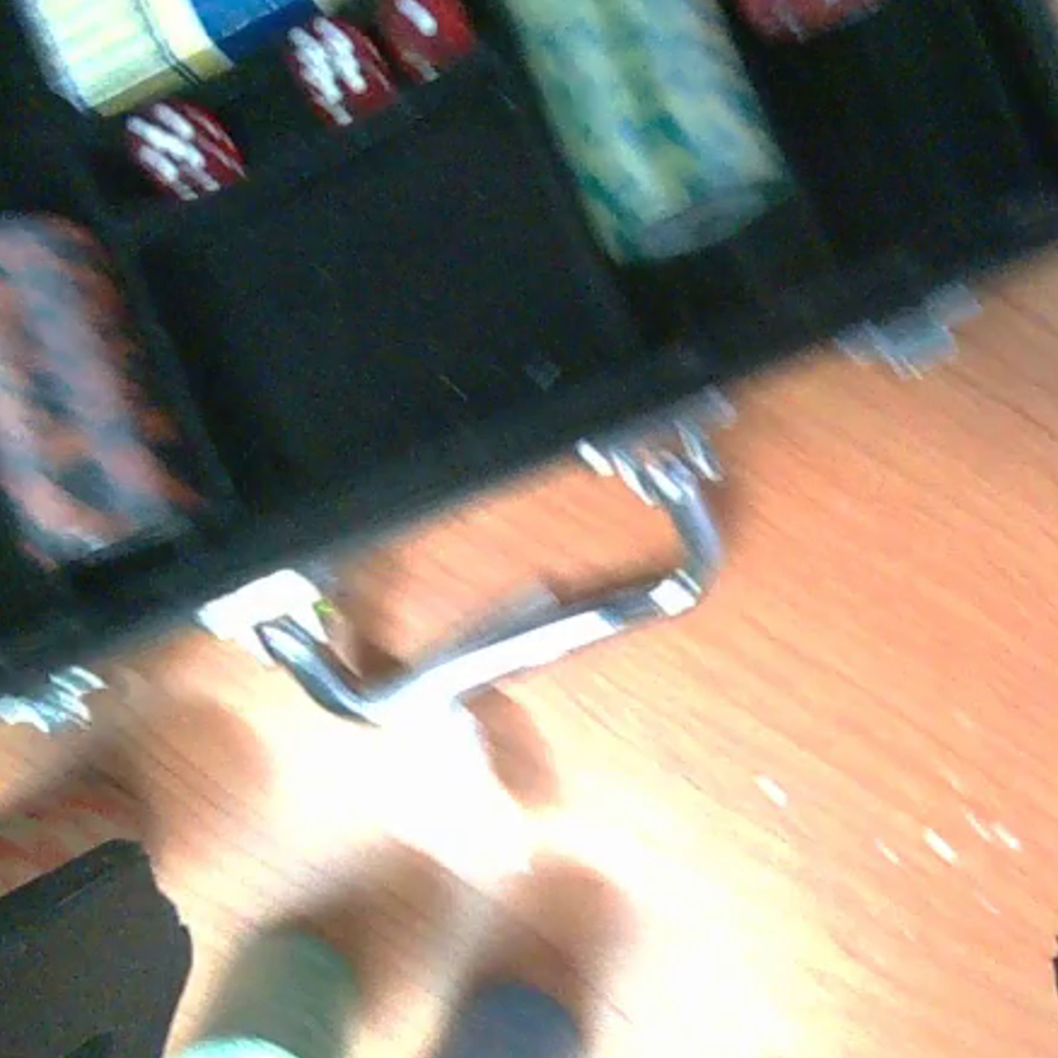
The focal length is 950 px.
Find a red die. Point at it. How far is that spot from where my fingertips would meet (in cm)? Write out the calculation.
Where the fingertips would meet: at (615, 892), depth ≈ 9.5 cm
Red die: at (339, 68), depth ≈ 20.7 cm
Forward = object depth − fingertip depth = 20.7 − 9.5 = 11.2 cm
Right of the fingertips ≈ -5.9 cm
Down from the fingertips ≈ -14.1 cm
Total distance = √(forward² + right² + down²) = √(11.2² + (-5.9)² + (-14.1)²) = 18.9 cm
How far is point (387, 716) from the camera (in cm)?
22.7
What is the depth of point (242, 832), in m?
0.247
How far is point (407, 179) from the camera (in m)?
0.220
